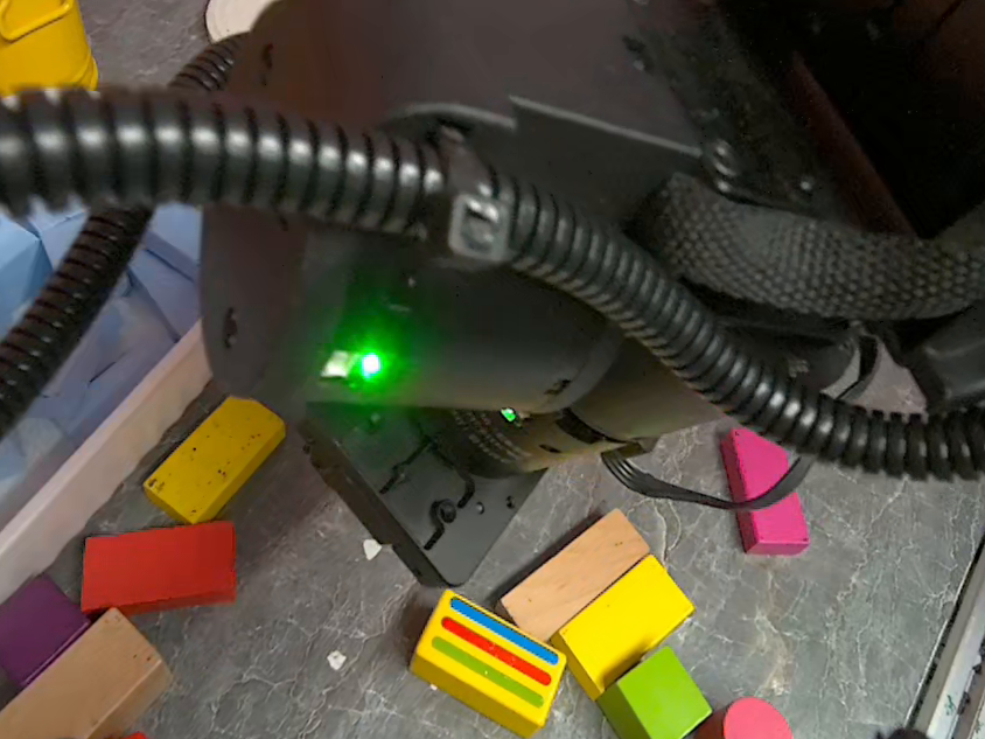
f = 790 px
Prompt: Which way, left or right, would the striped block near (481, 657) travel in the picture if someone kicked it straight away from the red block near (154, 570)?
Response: right

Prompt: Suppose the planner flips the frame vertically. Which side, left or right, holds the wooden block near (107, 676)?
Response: left

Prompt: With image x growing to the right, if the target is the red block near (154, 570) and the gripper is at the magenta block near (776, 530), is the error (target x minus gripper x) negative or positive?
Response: negative

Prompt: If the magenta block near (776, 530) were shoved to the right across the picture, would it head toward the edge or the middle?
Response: the edge

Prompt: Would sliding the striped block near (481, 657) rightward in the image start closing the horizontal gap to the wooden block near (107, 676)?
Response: no

